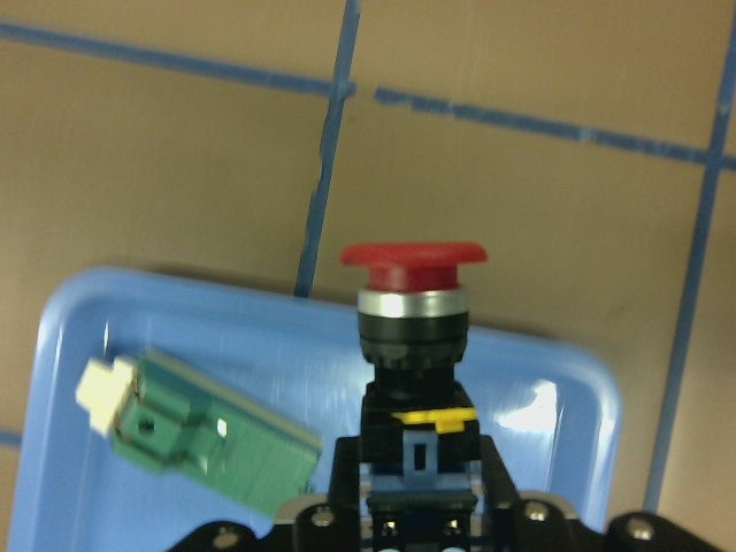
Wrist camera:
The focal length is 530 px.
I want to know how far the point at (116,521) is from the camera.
Approximately 341 mm.
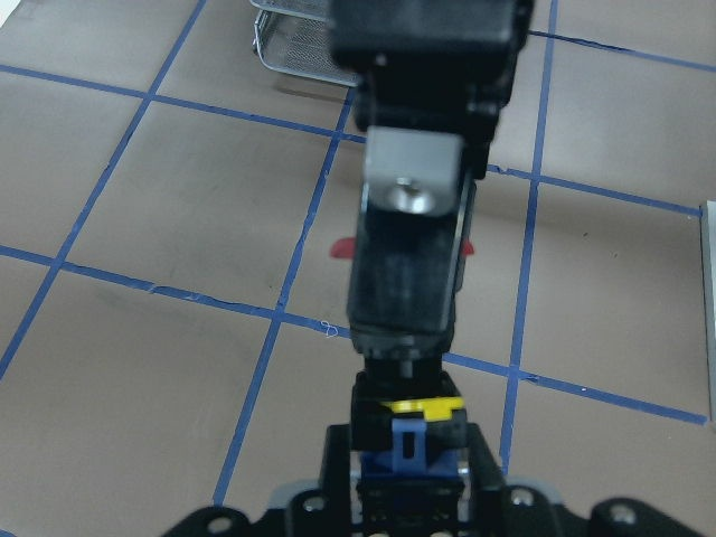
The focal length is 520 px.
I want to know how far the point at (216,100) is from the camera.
Approximately 639 mm.
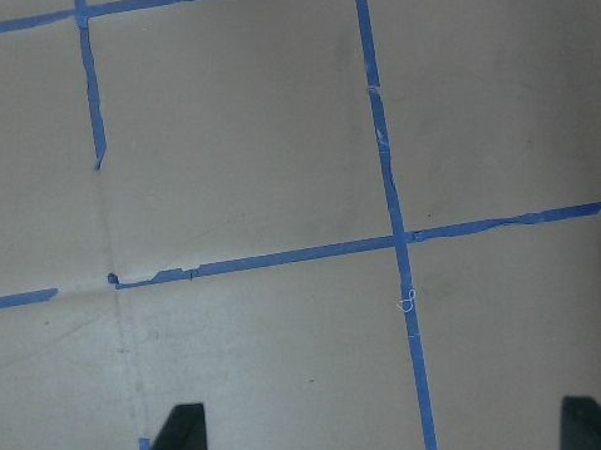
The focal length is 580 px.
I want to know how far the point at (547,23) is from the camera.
Approximately 484 mm.
